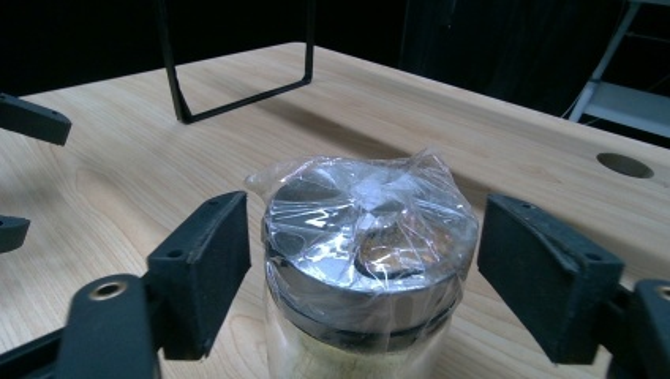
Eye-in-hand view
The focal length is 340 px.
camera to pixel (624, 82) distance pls roughly 57.8 inches
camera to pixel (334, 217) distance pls roughly 3.4 inches
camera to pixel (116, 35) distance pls roughly 37.0 inches
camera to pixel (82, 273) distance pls roughly 7.8 inches
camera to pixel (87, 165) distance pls roughly 11.2 inches
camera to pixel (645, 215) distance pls roughly 11.1 inches
